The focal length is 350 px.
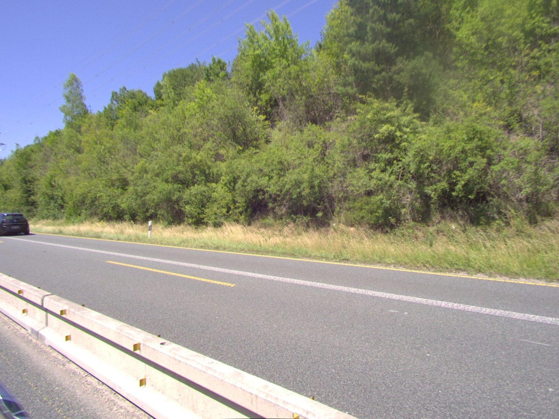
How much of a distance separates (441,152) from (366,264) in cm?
521

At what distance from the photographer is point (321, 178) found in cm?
1450

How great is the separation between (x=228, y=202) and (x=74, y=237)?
10.7 meters

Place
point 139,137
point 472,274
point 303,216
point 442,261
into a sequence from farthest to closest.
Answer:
point 139,137
point 303,216
point 442,261
point 472,274

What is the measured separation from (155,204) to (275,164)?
983cm

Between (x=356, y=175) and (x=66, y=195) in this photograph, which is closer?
(x=356, y=175)

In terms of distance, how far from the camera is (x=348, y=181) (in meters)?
13.7

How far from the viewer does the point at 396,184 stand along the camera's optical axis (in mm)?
12769

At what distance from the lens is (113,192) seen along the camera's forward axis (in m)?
25.0

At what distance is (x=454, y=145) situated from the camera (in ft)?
38.5

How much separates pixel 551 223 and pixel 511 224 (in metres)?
0.97

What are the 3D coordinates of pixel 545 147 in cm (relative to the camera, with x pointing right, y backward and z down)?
(886, -1194, -202)

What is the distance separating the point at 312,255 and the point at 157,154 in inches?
710

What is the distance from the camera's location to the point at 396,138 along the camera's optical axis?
14.8 m

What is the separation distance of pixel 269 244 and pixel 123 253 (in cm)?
545

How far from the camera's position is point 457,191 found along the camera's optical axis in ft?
41.0

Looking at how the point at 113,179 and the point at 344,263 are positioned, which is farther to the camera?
the point at 113,179

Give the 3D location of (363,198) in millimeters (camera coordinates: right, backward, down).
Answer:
(3340, -14052, -438)

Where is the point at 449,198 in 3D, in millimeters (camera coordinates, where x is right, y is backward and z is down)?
(6049, -12664, -400)

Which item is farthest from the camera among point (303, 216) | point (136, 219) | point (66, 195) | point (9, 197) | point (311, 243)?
point (9, 197)

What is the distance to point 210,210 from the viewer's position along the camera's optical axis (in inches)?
745

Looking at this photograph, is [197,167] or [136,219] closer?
[197,167]

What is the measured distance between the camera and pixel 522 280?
24.7 ft
